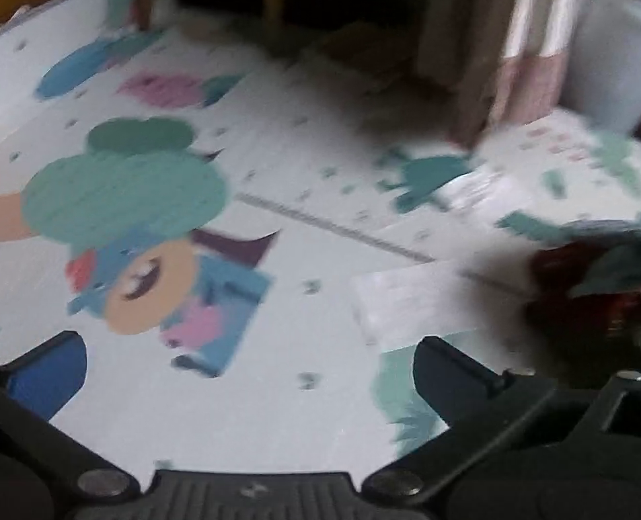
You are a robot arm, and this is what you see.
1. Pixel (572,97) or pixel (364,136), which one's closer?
pixel (364,136)
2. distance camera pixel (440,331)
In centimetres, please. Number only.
66.8
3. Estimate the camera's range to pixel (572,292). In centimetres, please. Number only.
58.8
